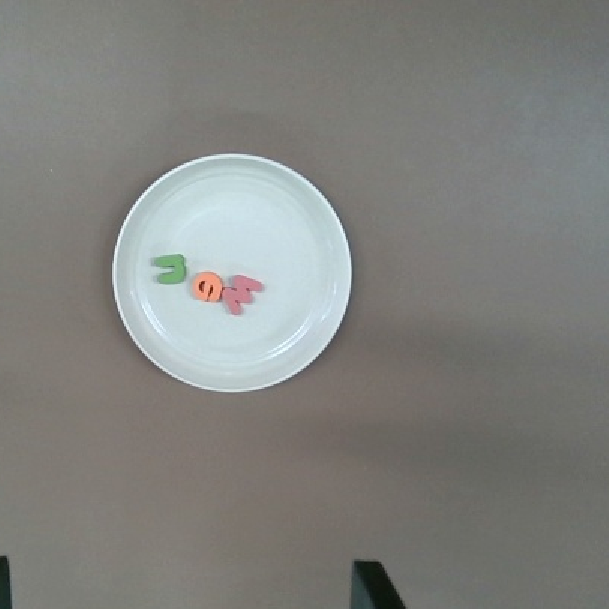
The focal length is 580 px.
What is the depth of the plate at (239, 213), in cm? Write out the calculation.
True span ≈ 19.8 cm
Edge pixels: (113, 273), (350, 273)
Apparent span = 350 - 113 = 237 px
Depth = focal length · true span / apparent span = 580 · 19.8 / 237 = 48.5 cm
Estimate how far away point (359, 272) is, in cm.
50.3
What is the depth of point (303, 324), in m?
0.51
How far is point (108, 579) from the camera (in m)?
0.60
